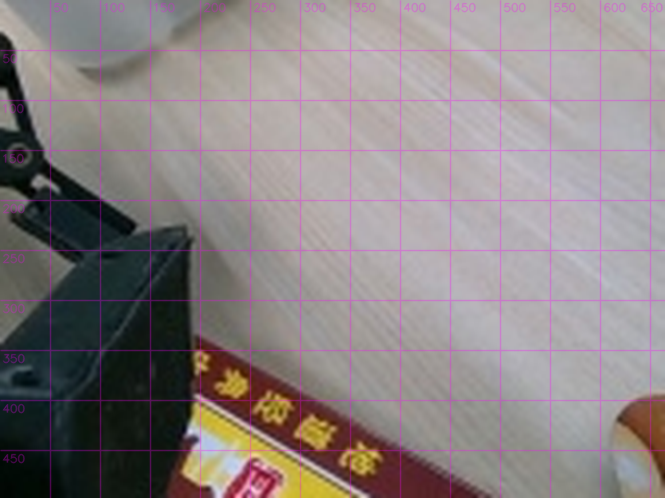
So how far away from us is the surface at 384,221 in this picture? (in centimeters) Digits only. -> 22.2
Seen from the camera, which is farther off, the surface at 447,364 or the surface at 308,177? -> surface at 308,177
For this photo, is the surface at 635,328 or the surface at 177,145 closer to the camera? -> surface at 635,328
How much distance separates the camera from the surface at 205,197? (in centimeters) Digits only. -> 24.3
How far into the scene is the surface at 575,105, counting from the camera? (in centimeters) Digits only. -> 22.6
